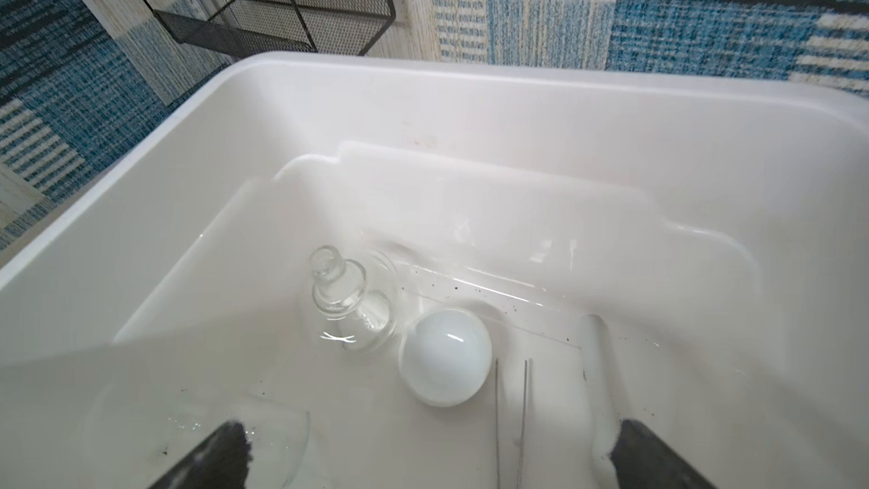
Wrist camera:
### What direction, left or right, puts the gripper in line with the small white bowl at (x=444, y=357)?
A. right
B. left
A

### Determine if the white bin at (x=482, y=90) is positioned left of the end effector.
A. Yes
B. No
B

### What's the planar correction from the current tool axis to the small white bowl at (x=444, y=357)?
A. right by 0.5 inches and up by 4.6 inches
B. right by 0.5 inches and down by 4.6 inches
B

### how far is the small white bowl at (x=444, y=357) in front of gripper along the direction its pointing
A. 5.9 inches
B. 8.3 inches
A

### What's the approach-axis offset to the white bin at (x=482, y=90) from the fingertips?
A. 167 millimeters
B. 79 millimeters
A

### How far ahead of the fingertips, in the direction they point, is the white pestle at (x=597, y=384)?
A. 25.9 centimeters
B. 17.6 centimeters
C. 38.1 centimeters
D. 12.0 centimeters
D

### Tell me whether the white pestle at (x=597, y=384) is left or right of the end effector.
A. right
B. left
A

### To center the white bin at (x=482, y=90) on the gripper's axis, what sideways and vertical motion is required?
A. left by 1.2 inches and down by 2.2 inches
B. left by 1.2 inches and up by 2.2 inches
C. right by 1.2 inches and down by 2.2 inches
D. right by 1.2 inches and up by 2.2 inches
D

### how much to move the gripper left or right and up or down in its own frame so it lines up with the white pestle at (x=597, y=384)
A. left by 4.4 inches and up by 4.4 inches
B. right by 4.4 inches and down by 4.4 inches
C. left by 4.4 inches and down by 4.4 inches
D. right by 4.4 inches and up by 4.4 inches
B

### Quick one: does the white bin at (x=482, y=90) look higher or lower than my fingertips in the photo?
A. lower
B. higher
B

